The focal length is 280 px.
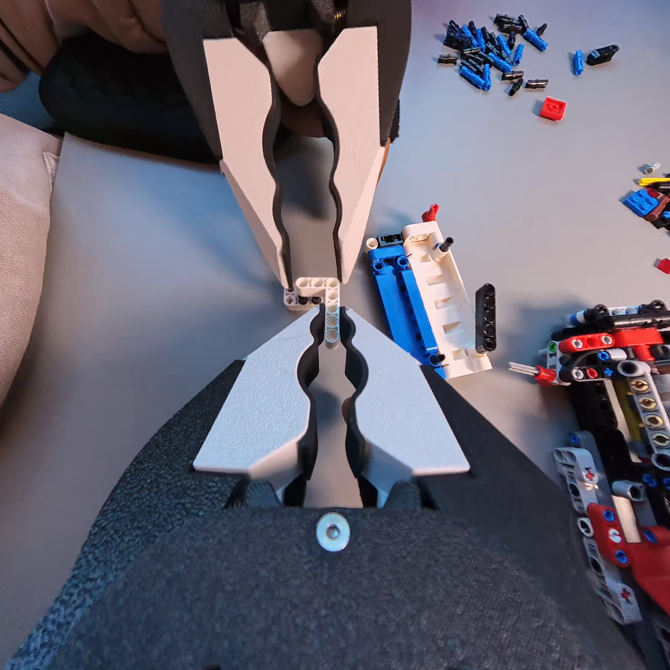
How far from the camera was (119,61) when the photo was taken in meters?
0.21

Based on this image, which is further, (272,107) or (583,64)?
(583,64)

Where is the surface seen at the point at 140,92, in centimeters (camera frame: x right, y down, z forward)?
(-13.6, -17.0, 19.7)

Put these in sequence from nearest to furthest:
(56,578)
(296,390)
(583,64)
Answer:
(296,390)
(56,578)
(583,64)

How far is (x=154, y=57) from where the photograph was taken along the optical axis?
21.0 centimetres

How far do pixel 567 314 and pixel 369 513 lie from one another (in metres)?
0.20

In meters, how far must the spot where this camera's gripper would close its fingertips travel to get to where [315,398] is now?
0.05

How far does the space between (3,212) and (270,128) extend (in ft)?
0.53

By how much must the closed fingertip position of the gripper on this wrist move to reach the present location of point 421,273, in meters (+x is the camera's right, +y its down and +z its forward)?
(0.054, -0.024, 0.024)

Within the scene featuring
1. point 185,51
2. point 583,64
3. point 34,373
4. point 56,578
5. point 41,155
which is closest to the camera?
point 185,51

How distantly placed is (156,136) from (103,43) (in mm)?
100

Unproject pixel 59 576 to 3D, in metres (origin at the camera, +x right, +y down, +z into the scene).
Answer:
(-0.133, 0.117, 0.136)

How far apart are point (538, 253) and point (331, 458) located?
0.19 meters

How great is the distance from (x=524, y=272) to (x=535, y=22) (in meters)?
0.26

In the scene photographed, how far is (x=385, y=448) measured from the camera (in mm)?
68

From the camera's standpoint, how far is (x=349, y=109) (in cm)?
11.9

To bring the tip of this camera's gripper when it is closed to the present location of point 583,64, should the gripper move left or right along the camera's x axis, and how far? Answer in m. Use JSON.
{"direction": "right", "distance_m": 0.209}

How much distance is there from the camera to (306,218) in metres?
0.20

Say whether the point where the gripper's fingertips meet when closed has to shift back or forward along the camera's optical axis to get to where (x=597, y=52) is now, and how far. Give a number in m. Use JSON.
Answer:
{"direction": "forward", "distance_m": 0.084}

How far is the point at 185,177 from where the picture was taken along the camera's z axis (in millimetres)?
203

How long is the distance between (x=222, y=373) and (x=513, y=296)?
0.18 metres

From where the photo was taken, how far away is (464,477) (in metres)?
0.06

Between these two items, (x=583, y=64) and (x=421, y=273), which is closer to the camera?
(x=421, y=273)

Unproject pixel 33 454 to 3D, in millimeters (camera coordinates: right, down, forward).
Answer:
(-161, 64, 150)

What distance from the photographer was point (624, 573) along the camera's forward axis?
0.13m

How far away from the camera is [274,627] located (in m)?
0.04

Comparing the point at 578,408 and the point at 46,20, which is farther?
the point at 46,20
